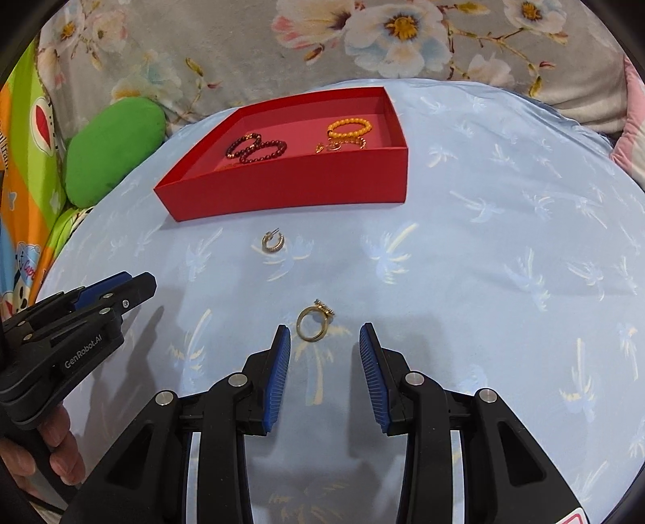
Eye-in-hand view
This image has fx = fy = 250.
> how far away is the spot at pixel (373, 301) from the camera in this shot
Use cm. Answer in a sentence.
The camera is separated from the spot at pixel (373, 301) by 14.7 centimetres.
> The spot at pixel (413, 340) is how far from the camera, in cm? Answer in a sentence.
Looking through the camera, the spot at pixel (413, 340) is about 12.7 centimetres away.
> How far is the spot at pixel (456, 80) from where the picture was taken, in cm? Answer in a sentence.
The photo places the spot at pixel (456, 80) at a depth of 37.8 centimetres.
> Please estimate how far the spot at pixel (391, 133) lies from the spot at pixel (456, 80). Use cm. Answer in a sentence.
Measured in 3D, the distance from the spot at pixel (391, 133) to the spot at pixel (456, 80) is 36.5 centimetres.
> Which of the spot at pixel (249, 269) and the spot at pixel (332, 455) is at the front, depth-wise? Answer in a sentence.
In the depth comparison of the spot at pixel (249, 269) and the spot at pixel (332, 455), the closer one is the spot at pixel (332, 455).
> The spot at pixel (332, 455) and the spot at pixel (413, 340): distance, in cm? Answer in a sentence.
The actual distance between the spot at pixel (332, 455) and the spot at pixel (413, 340) is close to 7.5 centimetres.
